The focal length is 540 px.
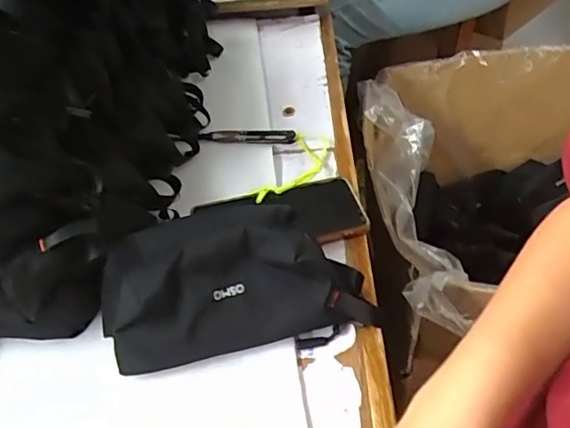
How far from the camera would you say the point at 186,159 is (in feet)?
1.967

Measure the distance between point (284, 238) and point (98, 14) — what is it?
287 mm

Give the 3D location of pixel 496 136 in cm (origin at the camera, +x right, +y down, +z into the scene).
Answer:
(45.3, -16.5, 115.5)

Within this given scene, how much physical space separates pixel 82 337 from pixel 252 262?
0.554 ft

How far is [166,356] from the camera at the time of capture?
1.402 ft

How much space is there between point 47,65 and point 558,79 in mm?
987

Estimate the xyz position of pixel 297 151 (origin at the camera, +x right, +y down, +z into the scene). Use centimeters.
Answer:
(1.5, -7.1, 61.5)

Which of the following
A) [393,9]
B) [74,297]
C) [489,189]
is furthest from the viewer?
[489,189]

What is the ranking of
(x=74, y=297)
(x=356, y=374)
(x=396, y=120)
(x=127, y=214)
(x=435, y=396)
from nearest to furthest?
(x=435, y=396) < (x=356, y=374) < (x=74, y=297) < (x=127, y=214) < (x=396, y=120)

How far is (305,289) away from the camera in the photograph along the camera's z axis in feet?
1.407

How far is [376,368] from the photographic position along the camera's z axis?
0.419 meters

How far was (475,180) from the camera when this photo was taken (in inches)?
48.32

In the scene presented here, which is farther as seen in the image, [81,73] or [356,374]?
[81,73]

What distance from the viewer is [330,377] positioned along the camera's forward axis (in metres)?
0.424

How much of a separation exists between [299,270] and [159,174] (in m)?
0.210

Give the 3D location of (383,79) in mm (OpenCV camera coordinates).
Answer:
(186, -254, 1015)

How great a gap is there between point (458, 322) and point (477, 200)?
2.087ft

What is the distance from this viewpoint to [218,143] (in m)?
0.621

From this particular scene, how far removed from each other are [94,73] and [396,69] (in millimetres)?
662

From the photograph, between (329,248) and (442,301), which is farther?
(442,301)

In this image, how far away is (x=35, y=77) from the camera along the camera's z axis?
42.9cm

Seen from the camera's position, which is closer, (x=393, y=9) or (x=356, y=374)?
(x=356, y=374)

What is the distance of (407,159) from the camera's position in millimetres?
795
